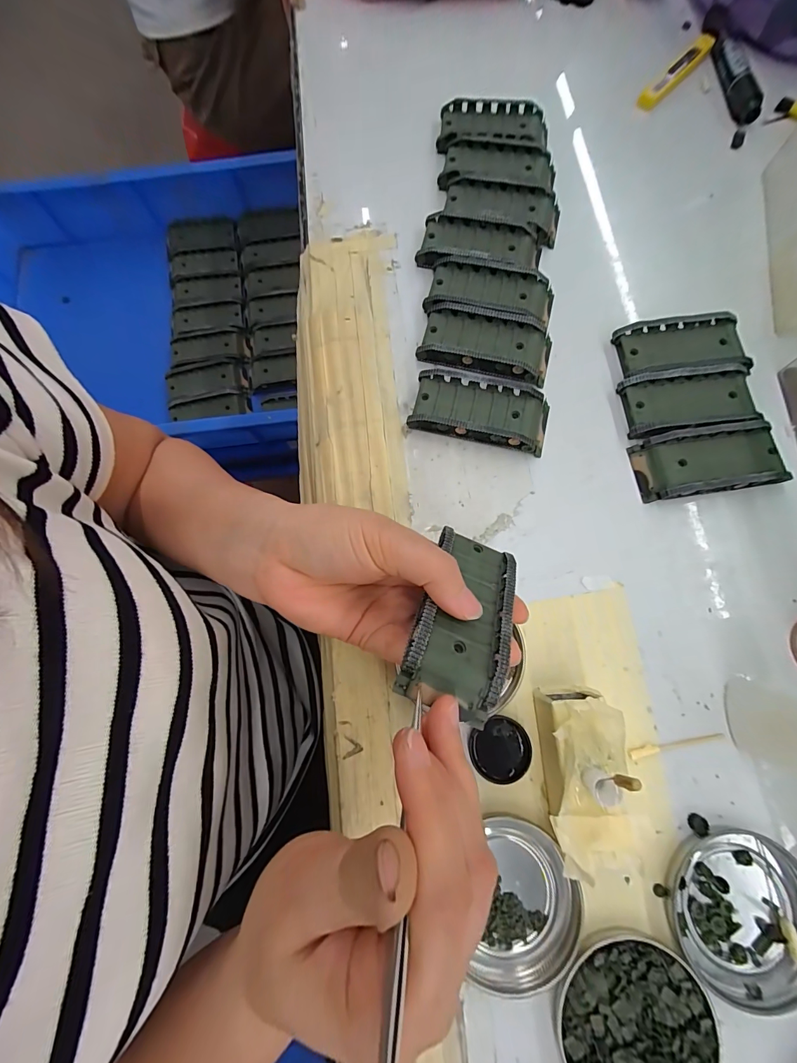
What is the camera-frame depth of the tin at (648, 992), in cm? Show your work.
Edges: (557, 1014), (714, 1014)
Physical span across the view ≈ 8.0 cm
Span in pixels = 714 − 557 = 157 px
Focal length ≈ 390 px
Distance = focal length × physical span / span in pixels = 390 × 8.0 / 157 = 19.9 cm
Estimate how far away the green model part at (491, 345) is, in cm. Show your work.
Edges: (424, 333), (548, 361)
Physical span across the view ≈ 9.6 cm
Span in pixels = √((548 − 424)² + (361 − 333)²) = 127 px
Distance = focal length × physical span / span in pixels = 390 × 9.6 / 127 = 29.5 cm
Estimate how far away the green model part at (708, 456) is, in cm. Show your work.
Edges: (632, 471), (777, 449)
Physical span across the view ≈ 10.1 cm
Span in pixels = √((777 − 632)² + (471 − 449)²) = 147 px
Distance = focal length × physical span / span in pixels = 390 × 10.1 / 147 = 26.8 cm
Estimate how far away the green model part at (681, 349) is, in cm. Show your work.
Edges: (615, 349), (741, 342)
Physical span across the view ≈ 9.4 cm
Span in pixels = √((741 − 615)² + (349 − 342)²) = 126 px
Distance = focal length × physical span / span in pixels = 390 × 9.4 / 126 = 29.1 cm
